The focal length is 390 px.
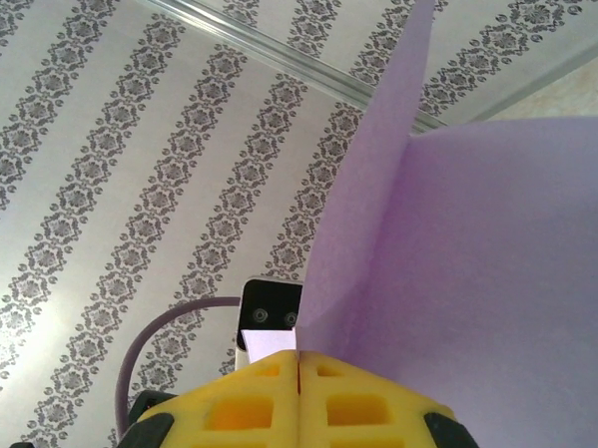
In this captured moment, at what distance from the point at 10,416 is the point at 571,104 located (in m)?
0.966

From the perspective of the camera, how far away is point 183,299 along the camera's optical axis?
729mm

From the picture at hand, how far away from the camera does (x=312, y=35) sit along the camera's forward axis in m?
0.713

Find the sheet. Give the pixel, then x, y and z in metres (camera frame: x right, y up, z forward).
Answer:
(494, 279), at (0.078, -0.022, 0.156)

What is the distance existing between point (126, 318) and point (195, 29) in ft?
1.896

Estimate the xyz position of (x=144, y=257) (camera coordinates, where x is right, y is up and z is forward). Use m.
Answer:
(-0.287, -0.063, 0.724)

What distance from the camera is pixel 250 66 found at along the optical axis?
0.795 meters

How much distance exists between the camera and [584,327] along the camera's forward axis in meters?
0.151

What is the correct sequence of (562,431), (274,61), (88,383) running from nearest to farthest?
(562,431), (88,383), (274,61)

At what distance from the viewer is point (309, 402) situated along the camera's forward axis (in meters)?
0.068

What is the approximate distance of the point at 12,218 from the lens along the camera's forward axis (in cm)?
69.2

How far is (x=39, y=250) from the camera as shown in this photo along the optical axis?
69.4 cm

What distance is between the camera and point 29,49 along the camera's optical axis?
723mm

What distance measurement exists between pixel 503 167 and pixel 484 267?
0.138 ft

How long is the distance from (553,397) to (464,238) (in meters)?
0.071

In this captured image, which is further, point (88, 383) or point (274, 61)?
point (274, 61)

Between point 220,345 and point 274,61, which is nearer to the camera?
point 220,345

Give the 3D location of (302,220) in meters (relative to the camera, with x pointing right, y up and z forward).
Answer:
(0.008, 0.008, 0.784)
